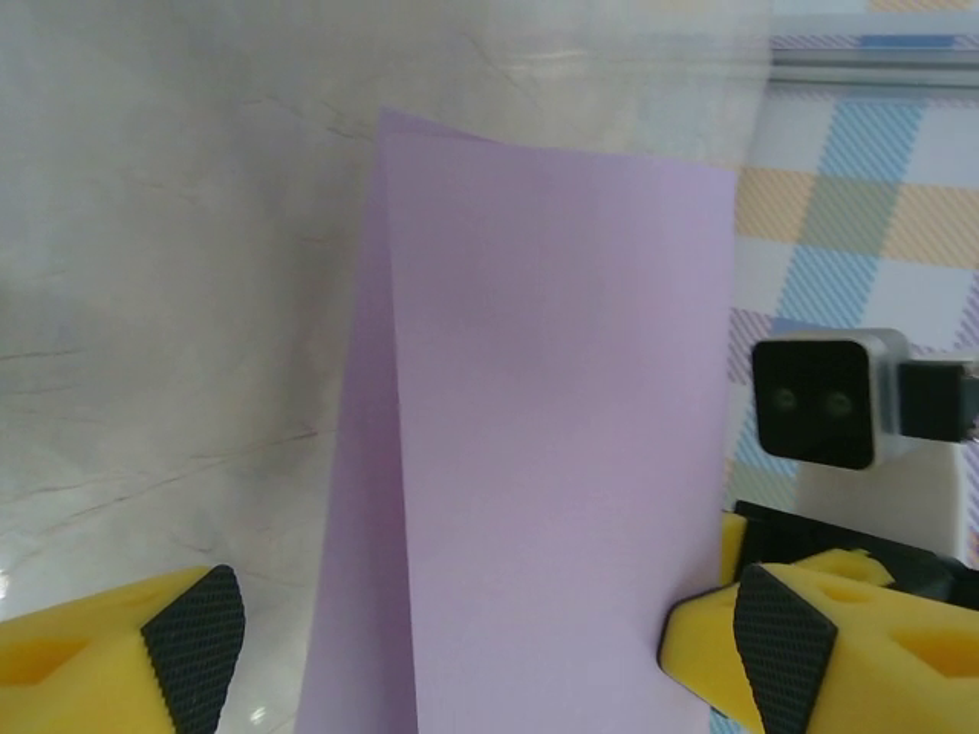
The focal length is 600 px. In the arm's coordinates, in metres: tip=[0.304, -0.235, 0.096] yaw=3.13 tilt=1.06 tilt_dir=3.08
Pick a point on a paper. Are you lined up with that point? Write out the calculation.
Paper: pixel (548, 451)
Spot straight below the gripper: (158, 450)
Offset right in the image: about 0.034 m
Offset up in the image: about 0.003 m
Image right, in the arm's axes = (cos(yaw), sin(yaw)) = (cos(3.13), sin(3.13)) = (-1.000, 0.012)
Image up, in the arm's axes = (-sin(yaw), cos(yaw)) = (-0.012, -1.000)
Move = offset right * image right + offset up * image up = 0.034 * (-1.000, 0.012) + 0.003 * (-0.012, -1.000) = (-0.034, -0.003) m
Goal = tip + move = (0.304, -0.235) + (-0.034, -0.003) = (0.270, -0.238) m
Length of the move = sqrt((-0.034)^2 + (-0.003)^2) = 0.034 m
Lined up (within 0.02 m)? 0.034 >= 0.02, so no
